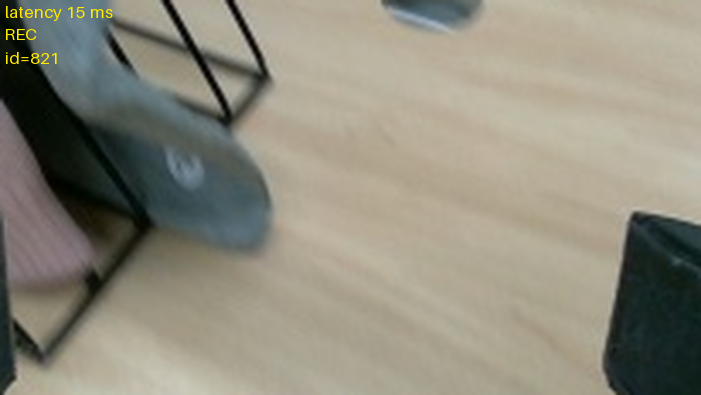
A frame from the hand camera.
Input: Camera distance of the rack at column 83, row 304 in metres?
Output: 0.252 meters
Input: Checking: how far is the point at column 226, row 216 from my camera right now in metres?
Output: 0.271 meters
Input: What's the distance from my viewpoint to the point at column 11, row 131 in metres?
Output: 0.223 meters
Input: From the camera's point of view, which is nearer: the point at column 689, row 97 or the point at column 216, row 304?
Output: the point at column 216, row 304
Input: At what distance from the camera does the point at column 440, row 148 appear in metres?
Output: 0.312 meters
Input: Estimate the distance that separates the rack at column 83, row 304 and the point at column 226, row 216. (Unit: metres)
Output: 0.061 meters
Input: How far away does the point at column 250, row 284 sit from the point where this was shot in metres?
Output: 0.265 meters
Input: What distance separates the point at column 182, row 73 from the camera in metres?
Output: 0.330 meters
